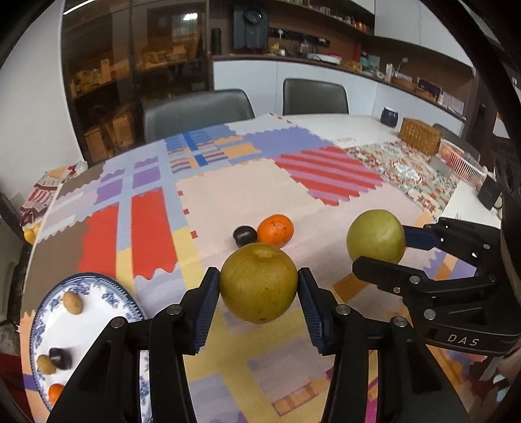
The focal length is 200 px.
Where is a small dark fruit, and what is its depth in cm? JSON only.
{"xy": [245, 235], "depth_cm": 21.8}
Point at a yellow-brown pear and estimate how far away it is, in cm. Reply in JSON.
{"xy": [259, 283], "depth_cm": 9.7}
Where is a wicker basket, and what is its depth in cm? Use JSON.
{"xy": [420, 135], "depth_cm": 52.0}
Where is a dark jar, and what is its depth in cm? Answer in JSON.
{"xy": [389, 116], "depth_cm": 69.5}
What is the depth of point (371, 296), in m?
0.186
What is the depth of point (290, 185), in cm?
32.6
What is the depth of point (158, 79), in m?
0.837
